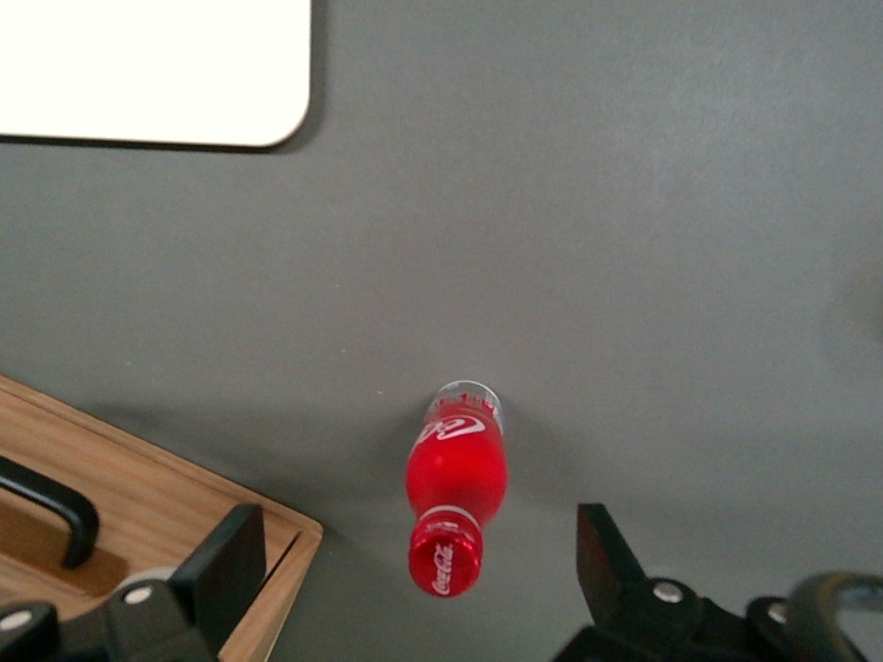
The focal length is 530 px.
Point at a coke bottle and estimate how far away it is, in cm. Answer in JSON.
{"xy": [455, 488], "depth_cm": 23.2}
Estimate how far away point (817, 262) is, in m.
0.349
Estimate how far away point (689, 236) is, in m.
0.350
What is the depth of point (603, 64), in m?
0.337
